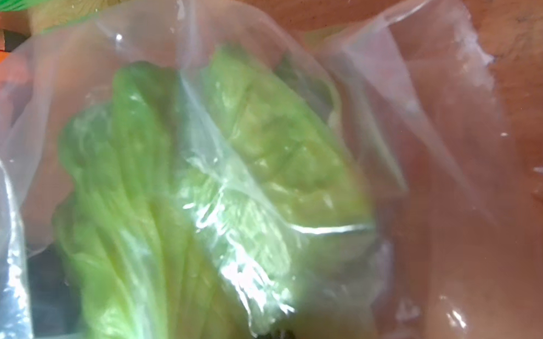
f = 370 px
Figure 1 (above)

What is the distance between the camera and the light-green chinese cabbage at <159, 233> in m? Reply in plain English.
Looks like 0.104 m.
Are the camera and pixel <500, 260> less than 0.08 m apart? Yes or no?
no
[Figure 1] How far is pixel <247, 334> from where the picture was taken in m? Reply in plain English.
Approximately 0.101 m.
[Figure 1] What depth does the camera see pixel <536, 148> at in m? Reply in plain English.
It's 0.103 m away.
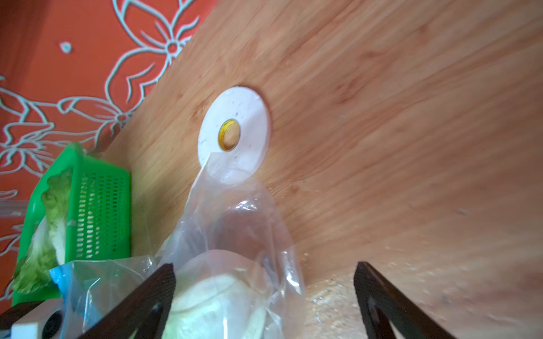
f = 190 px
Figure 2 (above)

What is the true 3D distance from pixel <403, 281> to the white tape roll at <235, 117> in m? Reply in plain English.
Around 0.228 m.
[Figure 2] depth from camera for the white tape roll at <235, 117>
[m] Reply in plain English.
0.251 m from the camera.
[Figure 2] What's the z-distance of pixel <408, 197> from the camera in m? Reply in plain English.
It's about 0.146 m away.
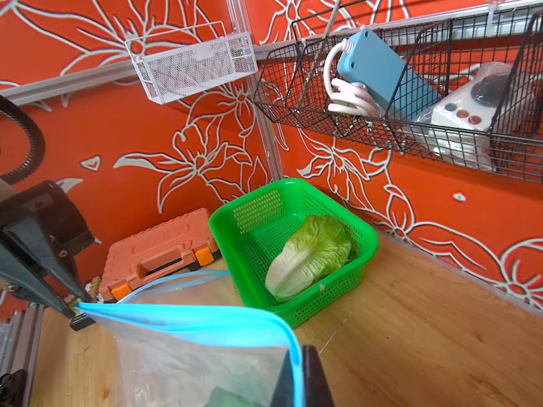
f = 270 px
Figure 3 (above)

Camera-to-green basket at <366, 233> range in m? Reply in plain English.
The green basket at <366, 233> sits about 0.488 m away.
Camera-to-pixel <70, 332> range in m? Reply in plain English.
Approximately 0.634 m.
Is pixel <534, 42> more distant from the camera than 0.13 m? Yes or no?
yes
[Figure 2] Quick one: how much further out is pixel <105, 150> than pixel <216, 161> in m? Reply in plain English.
0.319 m.
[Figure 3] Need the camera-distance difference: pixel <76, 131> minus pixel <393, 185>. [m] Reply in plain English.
I'd say 0.137 m.
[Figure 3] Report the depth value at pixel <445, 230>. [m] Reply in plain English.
Somewhere near 0.493 m.
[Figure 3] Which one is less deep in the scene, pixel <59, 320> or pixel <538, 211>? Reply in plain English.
Pixel <538, 211> is nearer.
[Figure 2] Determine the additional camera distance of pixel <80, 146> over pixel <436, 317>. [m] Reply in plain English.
Around 0.206 m deeper.
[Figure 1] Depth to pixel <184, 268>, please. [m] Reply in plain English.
Pixel <184, 268> sits about 0.102 m away.
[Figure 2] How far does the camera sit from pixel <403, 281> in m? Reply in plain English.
Its depth is about 0.141 m.
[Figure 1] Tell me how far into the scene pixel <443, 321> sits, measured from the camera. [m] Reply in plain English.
Estimated at 0.127 m.
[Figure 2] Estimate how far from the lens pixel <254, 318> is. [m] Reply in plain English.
I'd estimate 0.155 m.
